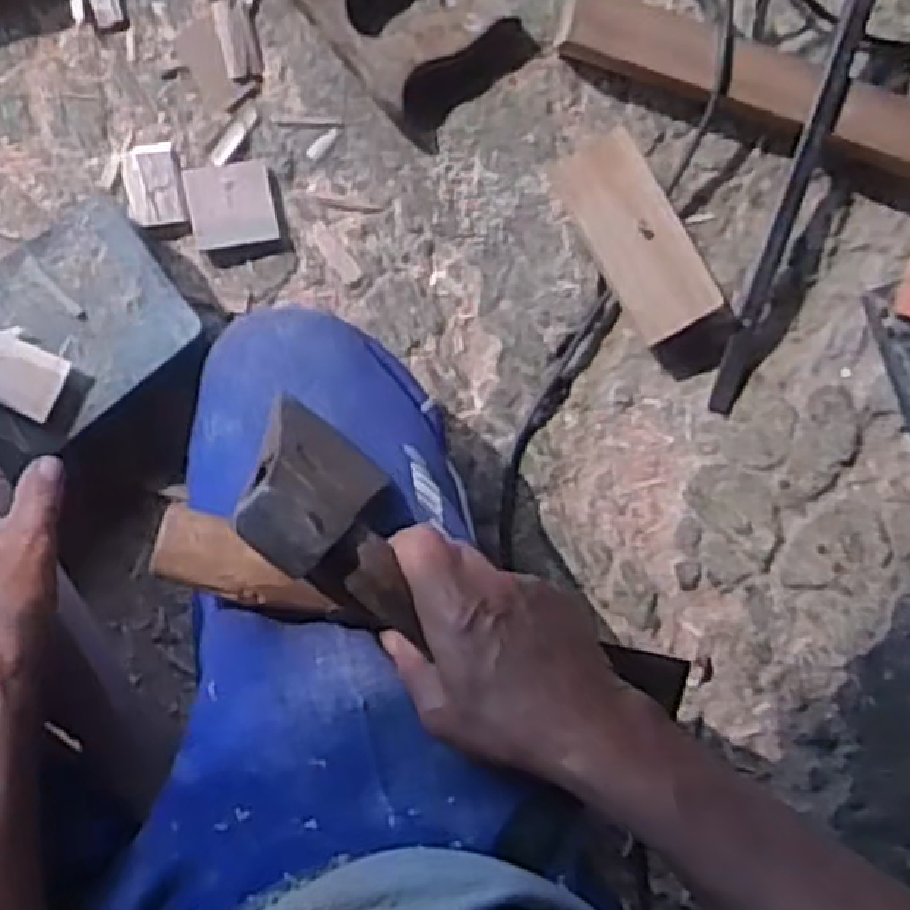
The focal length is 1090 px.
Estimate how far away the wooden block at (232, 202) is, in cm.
76.3
